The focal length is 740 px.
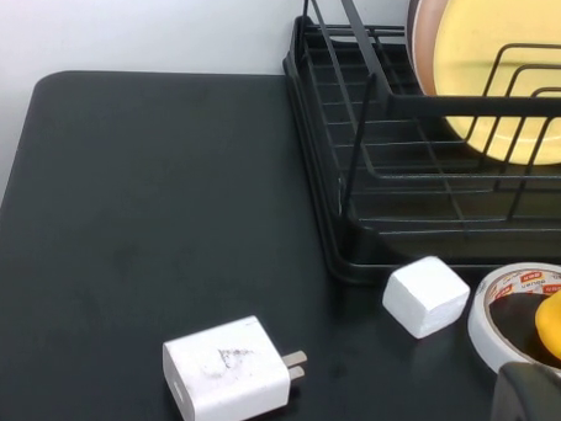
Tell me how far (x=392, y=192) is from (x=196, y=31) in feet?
0.913

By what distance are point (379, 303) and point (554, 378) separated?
37.3 centimetres

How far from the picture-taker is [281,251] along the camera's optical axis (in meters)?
0.507

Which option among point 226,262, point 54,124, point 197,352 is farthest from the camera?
point 54,124

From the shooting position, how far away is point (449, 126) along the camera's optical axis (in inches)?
22.53

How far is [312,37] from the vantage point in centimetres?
70.7

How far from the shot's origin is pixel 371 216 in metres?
0.519

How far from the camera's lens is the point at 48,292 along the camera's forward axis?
1.498ft

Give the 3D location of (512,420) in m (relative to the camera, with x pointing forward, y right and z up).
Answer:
(0.101, 0.031, -0.029)

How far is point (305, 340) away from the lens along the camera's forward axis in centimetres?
44.3

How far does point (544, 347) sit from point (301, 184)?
0.215 meters

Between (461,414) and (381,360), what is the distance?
54 mm

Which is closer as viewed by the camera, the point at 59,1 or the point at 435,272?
the point at 435,272

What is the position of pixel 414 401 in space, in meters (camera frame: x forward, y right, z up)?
(0.413, 0.074, -0.106)

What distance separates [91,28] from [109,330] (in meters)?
0.353

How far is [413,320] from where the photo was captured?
1.469 ft

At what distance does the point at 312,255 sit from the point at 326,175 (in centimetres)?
7.0

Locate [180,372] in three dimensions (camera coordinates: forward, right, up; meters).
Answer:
(0.378, -0.051, -0.083)

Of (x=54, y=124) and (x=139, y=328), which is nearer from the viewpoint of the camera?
(x=139, y=328)

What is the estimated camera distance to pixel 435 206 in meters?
0.534

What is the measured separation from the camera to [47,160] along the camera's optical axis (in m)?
0.570

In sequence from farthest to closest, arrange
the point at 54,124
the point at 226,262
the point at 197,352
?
the point at 54,124
the point at 226,262
the point at 197,352

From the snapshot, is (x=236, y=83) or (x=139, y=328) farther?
(x=236, y=83)
